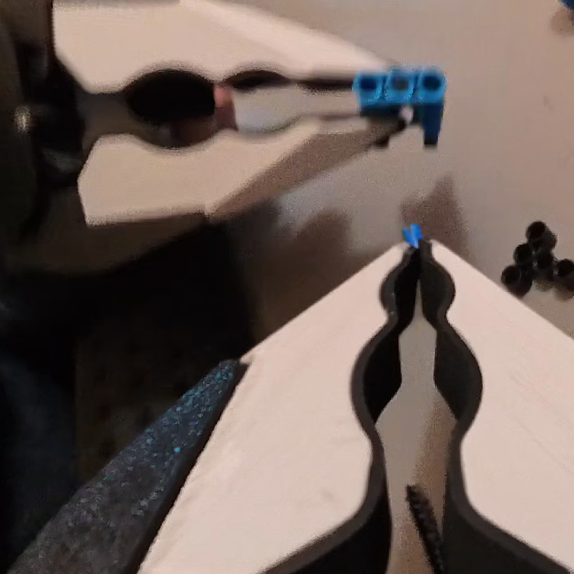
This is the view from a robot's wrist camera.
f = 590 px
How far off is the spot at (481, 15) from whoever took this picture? about 23.8 centimetres
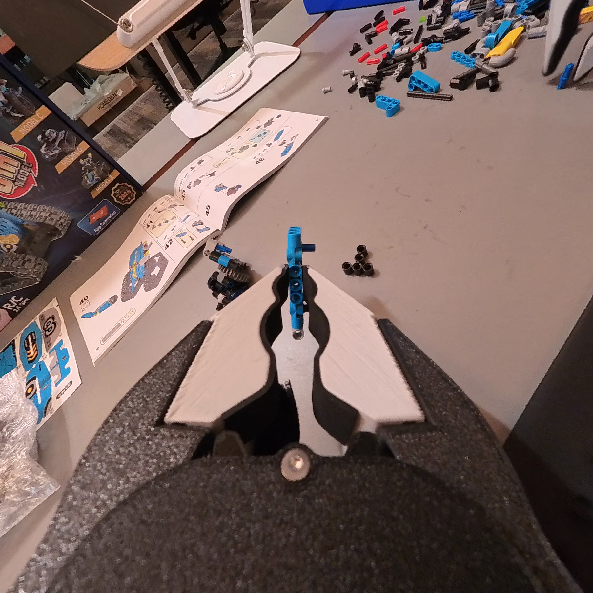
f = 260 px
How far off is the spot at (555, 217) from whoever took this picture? about 16.6 centimetres
